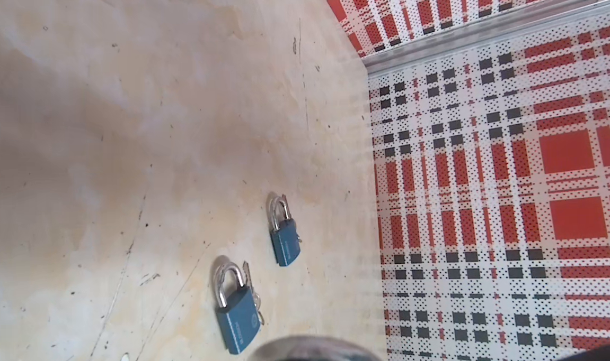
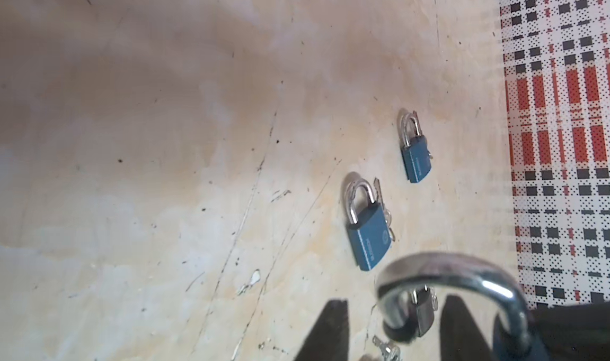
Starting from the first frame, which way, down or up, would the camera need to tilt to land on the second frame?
Down.

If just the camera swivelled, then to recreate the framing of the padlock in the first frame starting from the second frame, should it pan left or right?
Right.

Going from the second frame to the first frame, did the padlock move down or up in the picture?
Down.

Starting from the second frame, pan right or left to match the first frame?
Right.

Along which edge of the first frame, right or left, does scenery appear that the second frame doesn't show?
Right.

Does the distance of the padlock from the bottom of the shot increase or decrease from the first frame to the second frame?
Increase.

